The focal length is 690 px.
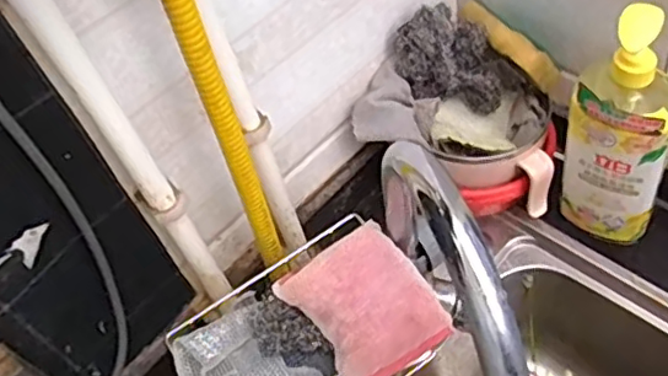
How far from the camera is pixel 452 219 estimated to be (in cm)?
34.9

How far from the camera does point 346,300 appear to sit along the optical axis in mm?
518

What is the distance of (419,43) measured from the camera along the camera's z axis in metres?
0.68

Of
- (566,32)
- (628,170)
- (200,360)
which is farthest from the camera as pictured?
(566,32)

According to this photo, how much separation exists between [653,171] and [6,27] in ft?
1.67

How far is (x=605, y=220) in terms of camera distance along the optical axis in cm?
66.6

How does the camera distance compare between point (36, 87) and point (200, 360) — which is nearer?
point (36, 87)

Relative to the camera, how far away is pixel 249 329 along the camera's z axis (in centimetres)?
53.5

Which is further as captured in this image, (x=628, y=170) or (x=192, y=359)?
(x=628, y=170)

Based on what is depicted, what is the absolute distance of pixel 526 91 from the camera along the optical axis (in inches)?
28.07

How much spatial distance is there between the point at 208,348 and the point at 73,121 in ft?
0.60

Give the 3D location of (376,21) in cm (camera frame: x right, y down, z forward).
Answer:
(4.3, -16.4, 67.0)

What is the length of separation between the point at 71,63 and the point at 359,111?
0.31 m

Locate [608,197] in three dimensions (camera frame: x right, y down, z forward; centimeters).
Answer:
(26.6, 0.9, 63.6)

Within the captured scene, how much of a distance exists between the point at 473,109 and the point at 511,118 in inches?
1.67

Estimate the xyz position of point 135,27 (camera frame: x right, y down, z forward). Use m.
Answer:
(-0.131, -0.109, 0.487)

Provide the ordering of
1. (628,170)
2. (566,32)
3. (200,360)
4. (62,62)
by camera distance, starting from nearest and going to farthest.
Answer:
(62,62)
(200,360)
(628,170)
(566,32)

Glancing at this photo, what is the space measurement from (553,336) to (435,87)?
1.063ft

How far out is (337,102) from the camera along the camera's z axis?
0.69m

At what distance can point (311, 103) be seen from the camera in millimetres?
662

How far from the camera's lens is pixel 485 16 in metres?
0.67

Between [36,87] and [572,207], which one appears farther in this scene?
[572,207]

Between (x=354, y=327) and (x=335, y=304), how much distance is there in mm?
25
